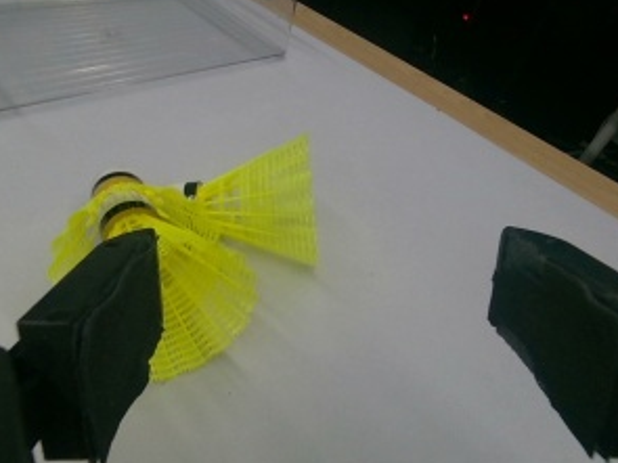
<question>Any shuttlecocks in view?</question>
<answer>yes</answer>
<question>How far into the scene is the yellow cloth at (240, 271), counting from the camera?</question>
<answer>yellow cloth not visible</answer>
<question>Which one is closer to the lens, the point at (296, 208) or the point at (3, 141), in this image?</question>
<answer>the point at (296, 208)</answer>
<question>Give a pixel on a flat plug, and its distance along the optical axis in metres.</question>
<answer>can't see any flat plug</answer>
